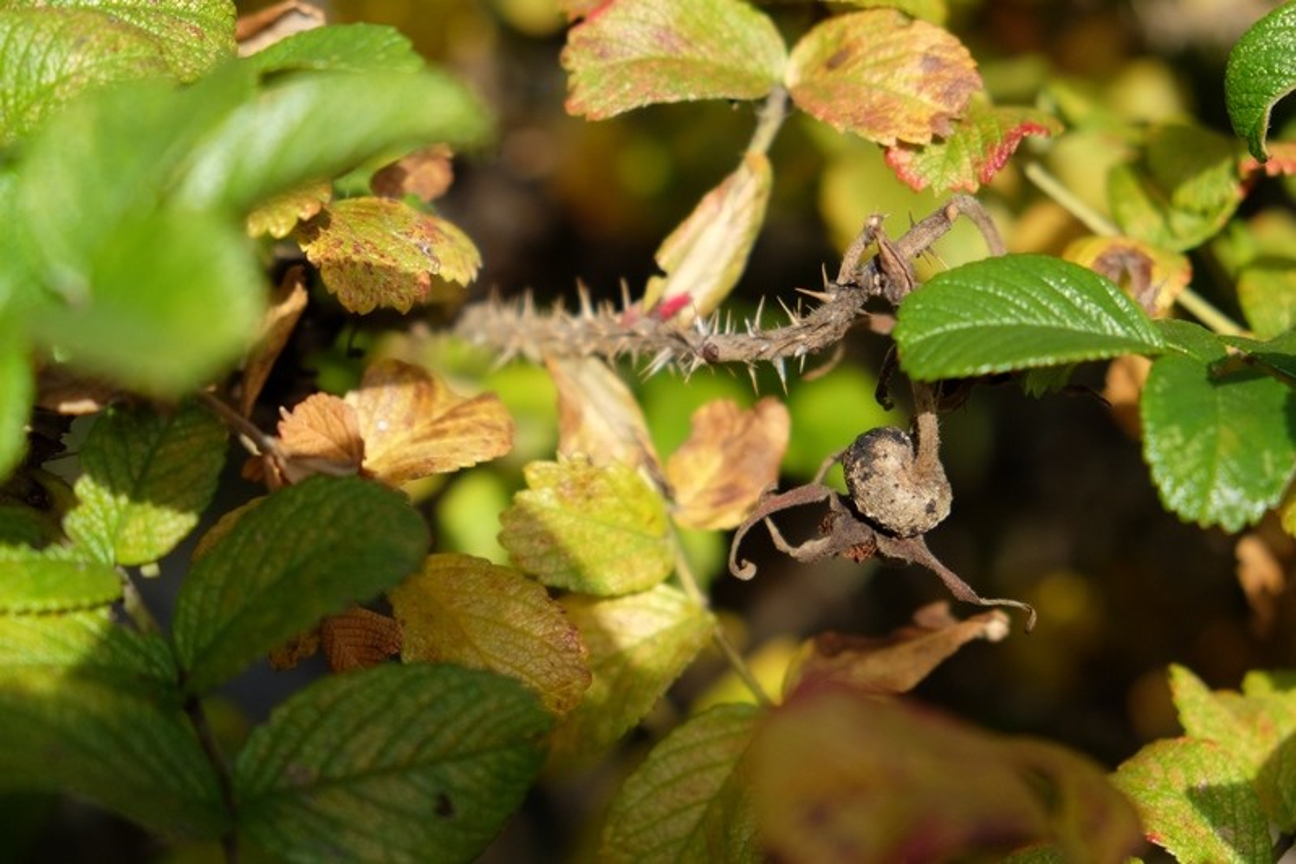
[request] I'd like to know the width of the dried seed pod near [896, 483]. (Unit: cm)
[reply] 1.6 cm
[request] Along its longest axis, how long is the withered leaf near [892, 652] in cm?
[reply] 3.7 cm
[request] Hey, which is nearer the camera, the red-tinged leaf near [883, 76] or the green leaf near [317, 135]?
[reply] the green leaf
